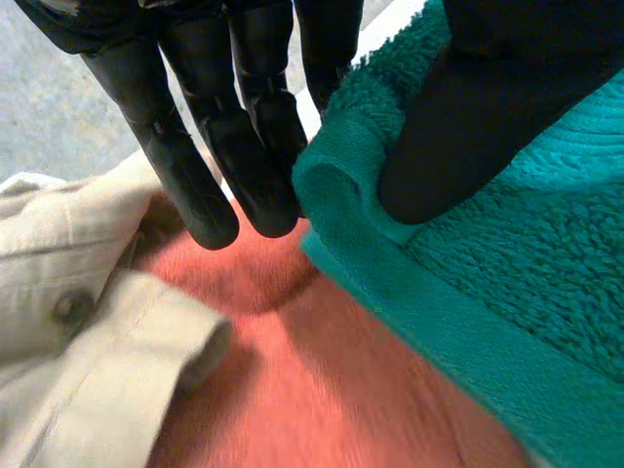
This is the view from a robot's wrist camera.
Prompt: Please report the distance between the lens and point [397, 358]. Use cm. Don't use digits.
Response: Fourteen centimetres

Prompt: For this image, is the camera closer to point [23, 194] or not, when compared with point [101, 251]? (Y/N)
Response: N

Prompt: Distance of point [212, 319] from the lens? Use cm. Don't use digits.
Response: Fifteen centimetres

Prompt: Give me the depth of point [19, 235]. Use cm. Don't use digits.
Response: Fifteen centimetres

Prompt: Estimate how far from the lens point [295, 443] is. Use cm. Don't use digits.
Response: Thirteen centimetres

Prompt: Where along the depth axis is point [301, 436], counting from the camera? Use cm. Don't use digits.
Response: Fourteen centimetres

